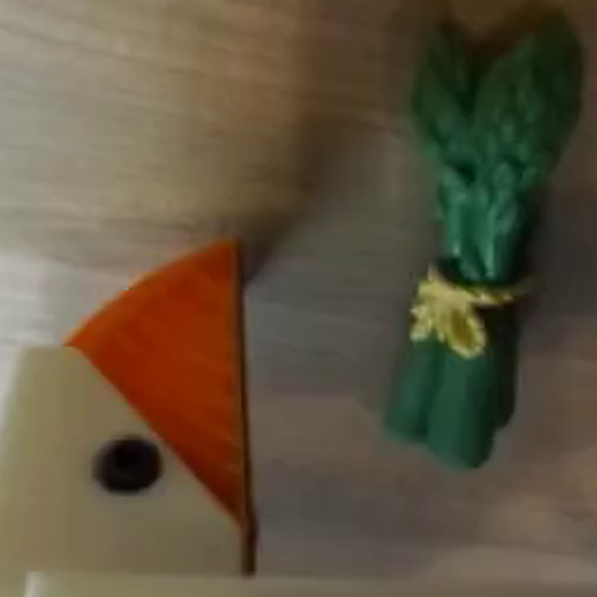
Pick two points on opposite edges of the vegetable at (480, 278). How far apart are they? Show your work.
Real size ~ 9.7 cm
Opposite edges: (465, 467), (501, 38)
Apparent size = sqrt((501 - 465)**2 + (467 - 38)**2) = 431 px
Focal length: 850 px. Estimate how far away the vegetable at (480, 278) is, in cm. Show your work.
Distance from the camera = focal length * real size / apparent size = 850 * 9.7 / 431 = 19.1 cm
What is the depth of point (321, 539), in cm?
23.5
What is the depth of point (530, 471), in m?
0.23
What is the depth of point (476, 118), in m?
0.17
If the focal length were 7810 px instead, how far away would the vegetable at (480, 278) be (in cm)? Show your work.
Distance from the camera = focal length * real size / apparent size = 7810 * 9.7 / 431 = 175.8 cm
